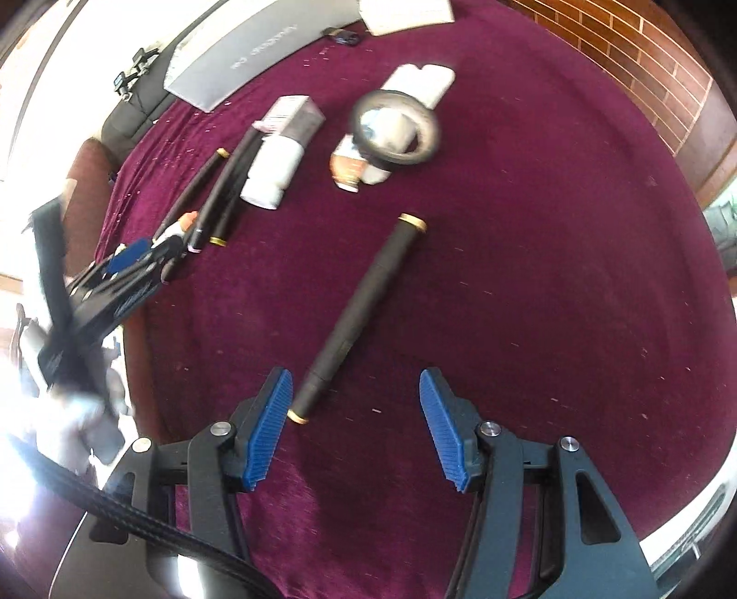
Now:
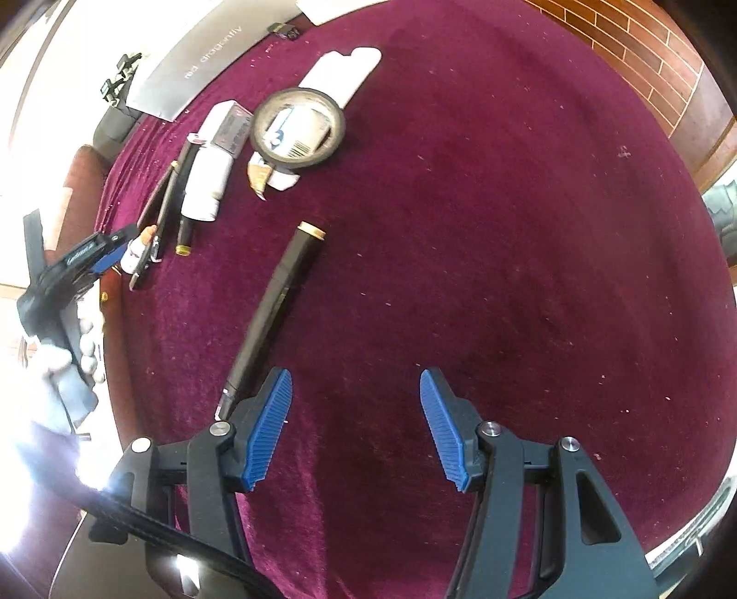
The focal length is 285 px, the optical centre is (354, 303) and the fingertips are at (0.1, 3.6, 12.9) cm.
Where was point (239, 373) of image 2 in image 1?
[327, 365]
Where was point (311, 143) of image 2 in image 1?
[399, 145]
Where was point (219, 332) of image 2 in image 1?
[289, 323]
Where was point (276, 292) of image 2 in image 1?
[377, 277]
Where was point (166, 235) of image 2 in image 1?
[211, 223]
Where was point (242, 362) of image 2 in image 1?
[330, 354]
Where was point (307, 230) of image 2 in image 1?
[412, 222]
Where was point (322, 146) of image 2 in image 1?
[416, 148]
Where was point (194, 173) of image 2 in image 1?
[258, 160]
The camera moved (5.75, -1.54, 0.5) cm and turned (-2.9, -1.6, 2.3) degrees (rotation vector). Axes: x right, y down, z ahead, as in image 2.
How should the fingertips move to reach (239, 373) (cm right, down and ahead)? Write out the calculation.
Same point in image 1: (327, 365)
Lens distortion: too large to triangulate
Estimated depth ≈ 15.3 cm
Right of the camera ≈ -6.7 cm
Down from the camera ≈ 4.1 cm
From the fingertips = (right, down, depth) - fingertips = (-6.7, 4.1, 15.3) - (0.1, 3.6, 12.9) = (-6.8, 0.5, 2.4) cm
Between the fingers? no
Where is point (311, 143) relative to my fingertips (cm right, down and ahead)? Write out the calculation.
Same point in image 1: (399, 145)
Lens distortion: too large to triangulate
Estimated depth ≈ 14.0 cm
Right of the camera ≈ -2.4 cm
Down from the camera ≈ -8.9 cm
From the fingertips = (right, down, depth) - fingertips = (-2.4, -8.9, 14.0) - (0.1, 3.6, 12.9) = (-2.5, -12.5, 1.1) cm
Between the fingers? no
